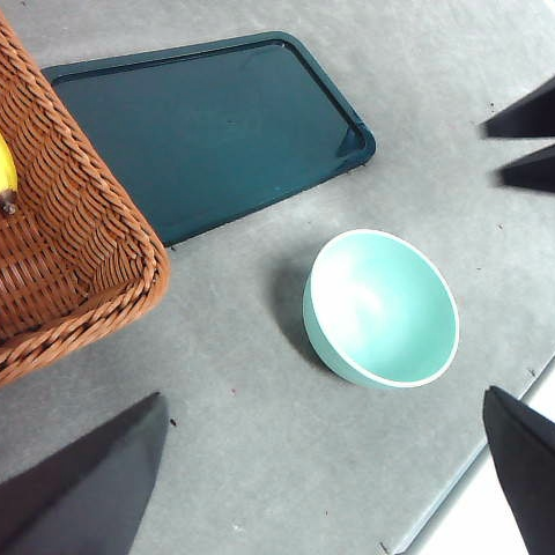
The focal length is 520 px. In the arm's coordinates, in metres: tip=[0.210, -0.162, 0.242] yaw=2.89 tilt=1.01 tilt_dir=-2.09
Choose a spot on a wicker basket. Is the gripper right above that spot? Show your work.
Wicker basket: at (79, 266)
Spot straight below the gripper: (177, 541)
Offset right in the image ≈ -0.087 m
Offset up in the image ≈ 0.145 m
Image right, in the arm's axes = (cos(yaw), sin(yaw)) = (cos(2.89), sin(2.89)) = (-0.969, 0.249)
Image up, in the arm's axes = (-sin(yaw), cos(yaw)) = (-0.249, -0.969)
Move = offset right × image right + offset up × image up = -0.087 × (-0.969, 0.249) + 0.145 × (-0.249, -0.969) = (0.048, -0.162) m
Goal = tip + move = (0.210, -0.162) + (0.048, -0.162) = (0.258, -0.324) m
Distance to move = √(0.048² + (-0.162)²) = 0.169 m
Lined up (within 0.02 m)? 0.169 ≥ 0.02, so no
